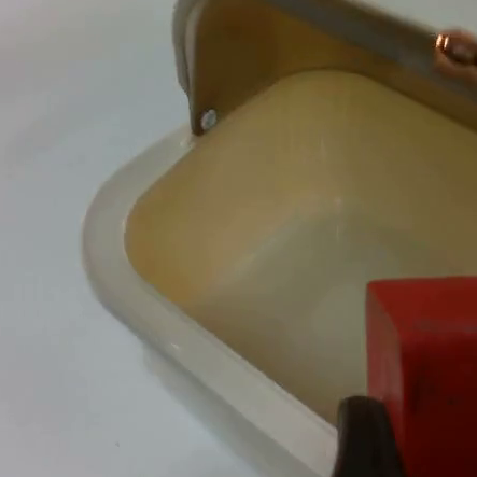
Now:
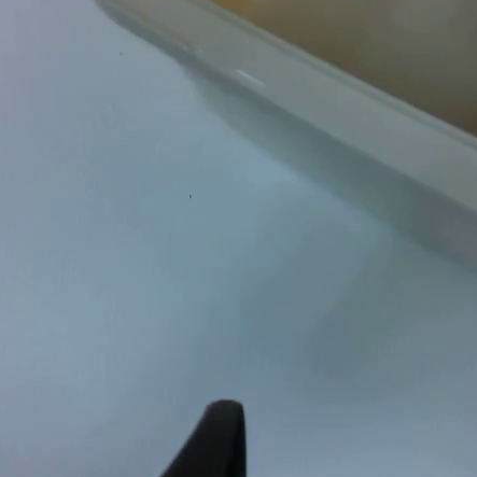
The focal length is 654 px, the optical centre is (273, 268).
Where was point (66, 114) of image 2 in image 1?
[15, 360]
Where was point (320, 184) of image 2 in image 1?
[222, 453]
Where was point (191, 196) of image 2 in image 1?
[109, 447]
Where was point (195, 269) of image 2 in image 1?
out of view
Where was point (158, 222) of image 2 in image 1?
[75, 467]
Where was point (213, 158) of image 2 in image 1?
[136, 417]
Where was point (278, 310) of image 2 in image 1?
out of view
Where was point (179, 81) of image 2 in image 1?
[119, 348]
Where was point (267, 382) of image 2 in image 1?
out of view
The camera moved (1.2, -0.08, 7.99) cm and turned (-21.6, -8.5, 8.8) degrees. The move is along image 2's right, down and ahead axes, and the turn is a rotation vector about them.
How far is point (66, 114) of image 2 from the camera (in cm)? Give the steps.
Match in image 1: (15, 360)
Lens distortion: small
With the camera's turn undone = (15, 360) rotated by (21.6, 8.5, -8.8) degrees = (118, 142)
Parallax in x = 118 - 66 = 52 px
Pixels from centre = 118 - 273 = -155 px
Depth = (focal length · move right - pixels from centre · move ahead) / parallax = (654 · 1.2 - (-155) · 7.99) / 52 = (784.8 - (-1238.45)) / 52 = 2023.25 / 52 = 38.9 cm
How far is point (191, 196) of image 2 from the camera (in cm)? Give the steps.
Match in image 1: (109, 447)
Lens distortion: small
With the camera's turn undone = (109, 447) rotated by (21.6, 8.5, -8.8) degrees = (223, 210)
Parallax in x = 223 - 191 = 32 px
Pixels from centre = 223 - 273 = -50 px
Depth = (focal length · move right - pixels from centre · move ahead) / parallax = (654 · 1.2 - (-50) · 7.99) / 32 = (784.8 - (-399.5)) / 32 = 1184.3 / 32 = 37.0 cm
